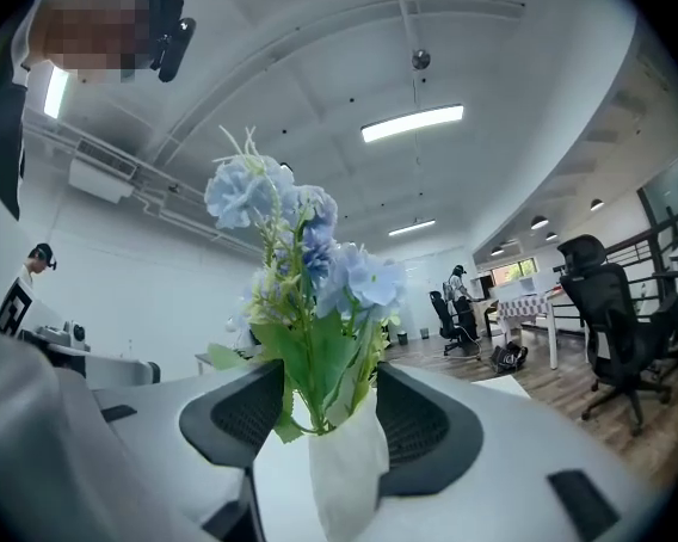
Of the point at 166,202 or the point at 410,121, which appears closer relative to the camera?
the point at 410,121

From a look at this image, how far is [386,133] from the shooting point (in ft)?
5.69

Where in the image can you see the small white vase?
(347,475)

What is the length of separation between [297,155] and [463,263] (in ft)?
16.89

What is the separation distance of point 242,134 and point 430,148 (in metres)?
3.34

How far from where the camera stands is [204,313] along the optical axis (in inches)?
113.40

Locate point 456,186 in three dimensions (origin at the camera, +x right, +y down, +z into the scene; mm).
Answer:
(3174, -2252, 4170)

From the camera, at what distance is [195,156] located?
83.11 inches

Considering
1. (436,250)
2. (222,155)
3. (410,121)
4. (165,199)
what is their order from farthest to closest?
(436,250)
(222,155)
(165,199)
(410,121)

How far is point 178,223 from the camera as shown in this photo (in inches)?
92.42

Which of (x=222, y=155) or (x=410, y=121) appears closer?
(x=410, y=121)

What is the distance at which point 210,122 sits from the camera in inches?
67.52

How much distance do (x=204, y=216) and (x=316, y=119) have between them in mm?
2751

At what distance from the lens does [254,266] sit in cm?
437.3

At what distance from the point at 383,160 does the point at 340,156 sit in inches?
34.74

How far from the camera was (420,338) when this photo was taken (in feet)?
15.62

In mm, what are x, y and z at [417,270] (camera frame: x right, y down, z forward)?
(2373, -20, 5275)

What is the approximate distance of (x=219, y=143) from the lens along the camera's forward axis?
2089 mm
